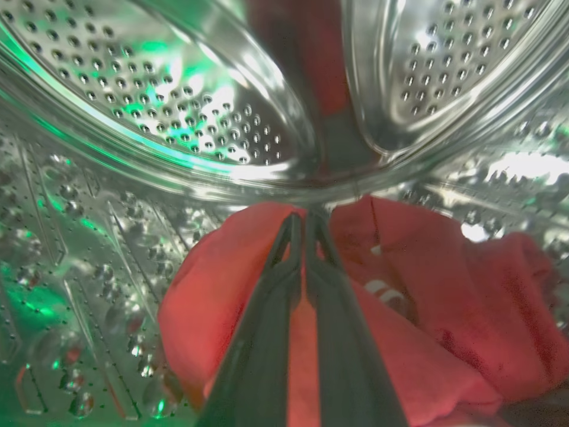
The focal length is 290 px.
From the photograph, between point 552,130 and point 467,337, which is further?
point 552,130

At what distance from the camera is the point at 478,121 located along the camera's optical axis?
28.0cm

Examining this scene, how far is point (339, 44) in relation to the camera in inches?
9.77

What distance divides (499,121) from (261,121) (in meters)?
0.247

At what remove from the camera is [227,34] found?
254mm

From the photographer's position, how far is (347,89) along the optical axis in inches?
11.03

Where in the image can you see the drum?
(139, 107)

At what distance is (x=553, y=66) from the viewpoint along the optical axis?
0.749ft

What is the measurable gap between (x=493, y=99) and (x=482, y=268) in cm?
20.2

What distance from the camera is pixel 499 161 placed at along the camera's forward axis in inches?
10.27

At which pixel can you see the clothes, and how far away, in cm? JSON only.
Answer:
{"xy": [436, 308], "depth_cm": 15.2}

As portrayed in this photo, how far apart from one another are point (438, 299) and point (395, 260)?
0.038m

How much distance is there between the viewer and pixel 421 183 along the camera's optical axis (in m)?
0.311

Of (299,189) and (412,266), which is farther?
(299,189)

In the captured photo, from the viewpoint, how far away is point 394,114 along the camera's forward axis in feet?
0.971

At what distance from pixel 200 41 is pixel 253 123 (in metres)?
0.093

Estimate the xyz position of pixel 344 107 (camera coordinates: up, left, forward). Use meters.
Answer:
(0.111, -0.062, 0.296)

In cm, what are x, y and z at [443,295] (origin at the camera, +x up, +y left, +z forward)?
(-4.6, -8.9, 15.6)
